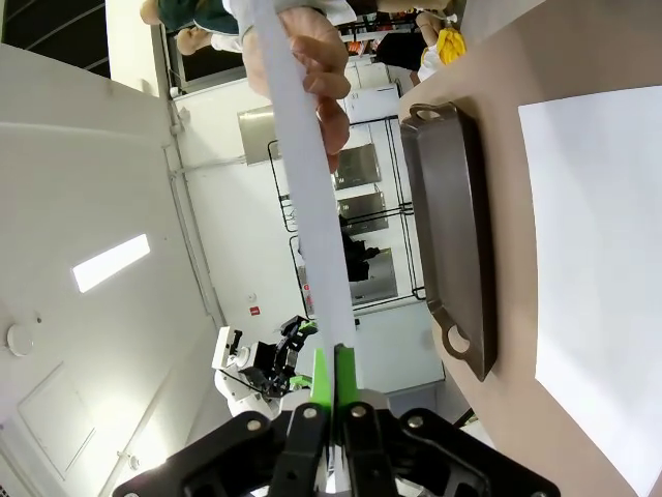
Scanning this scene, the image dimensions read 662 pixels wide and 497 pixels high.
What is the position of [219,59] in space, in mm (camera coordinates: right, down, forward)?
(-1297, -2280, 3693)

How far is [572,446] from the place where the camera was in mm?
294

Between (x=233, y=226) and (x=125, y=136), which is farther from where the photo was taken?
(x=233, y=226)

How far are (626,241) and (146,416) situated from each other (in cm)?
302.7

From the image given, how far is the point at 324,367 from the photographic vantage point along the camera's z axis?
0.411ft

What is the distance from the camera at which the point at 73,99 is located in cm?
204.0

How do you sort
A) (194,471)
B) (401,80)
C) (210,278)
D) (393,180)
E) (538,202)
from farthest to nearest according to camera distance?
(210,278)
(393,180)
(401,80)
(538,202)
(194,471)

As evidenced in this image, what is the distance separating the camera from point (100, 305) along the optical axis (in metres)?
2.243

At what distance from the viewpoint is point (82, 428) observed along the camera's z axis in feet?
5.555

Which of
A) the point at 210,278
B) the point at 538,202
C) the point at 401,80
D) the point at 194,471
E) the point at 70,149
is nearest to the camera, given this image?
the point at 194,471

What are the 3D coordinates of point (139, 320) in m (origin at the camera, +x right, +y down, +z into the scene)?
(-1.583, 0.494, 2.728)

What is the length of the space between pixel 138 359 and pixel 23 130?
1.883 meters

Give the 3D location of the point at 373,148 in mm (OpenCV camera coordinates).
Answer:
(447, -1232, 4000)

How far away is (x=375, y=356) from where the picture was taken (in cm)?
470.3

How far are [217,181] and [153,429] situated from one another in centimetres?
275.1

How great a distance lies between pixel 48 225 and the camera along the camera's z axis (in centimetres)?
178.3

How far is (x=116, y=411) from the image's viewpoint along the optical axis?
6.891 feet

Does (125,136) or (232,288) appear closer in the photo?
(125,136)

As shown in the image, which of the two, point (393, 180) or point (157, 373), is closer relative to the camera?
point (157, 373)

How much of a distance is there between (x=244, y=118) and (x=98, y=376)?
303.2cm

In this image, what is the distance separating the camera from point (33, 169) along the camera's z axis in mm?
1665

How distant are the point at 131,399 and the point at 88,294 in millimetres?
839

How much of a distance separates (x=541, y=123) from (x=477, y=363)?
1.264 feet
